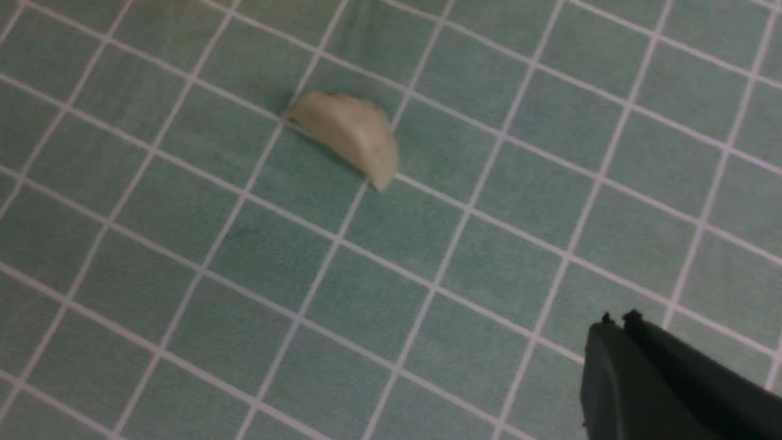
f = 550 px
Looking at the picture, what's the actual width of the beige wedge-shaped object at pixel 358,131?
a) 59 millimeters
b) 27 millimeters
b
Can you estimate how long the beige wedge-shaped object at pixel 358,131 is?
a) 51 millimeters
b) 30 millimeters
a
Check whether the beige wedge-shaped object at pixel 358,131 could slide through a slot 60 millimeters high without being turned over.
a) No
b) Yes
b
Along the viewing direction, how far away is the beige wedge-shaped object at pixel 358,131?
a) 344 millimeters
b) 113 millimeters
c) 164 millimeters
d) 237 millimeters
d
